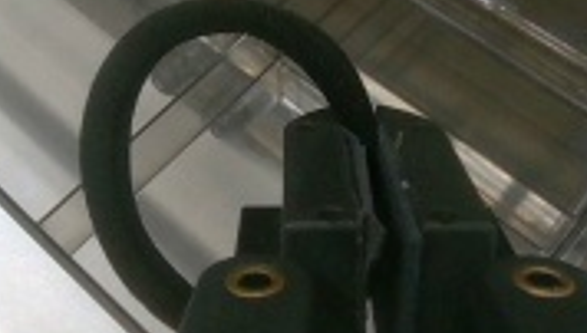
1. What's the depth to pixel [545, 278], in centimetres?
7.4 cm.
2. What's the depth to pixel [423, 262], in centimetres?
7.7 cm.
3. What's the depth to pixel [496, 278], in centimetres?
7.4 cm.
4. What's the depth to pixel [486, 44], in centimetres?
12.9 cm.
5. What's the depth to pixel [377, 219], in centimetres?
9.2 cm.
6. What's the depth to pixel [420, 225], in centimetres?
7.7 cm.
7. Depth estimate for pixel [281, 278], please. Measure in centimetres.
The depth is 7.3 cm.
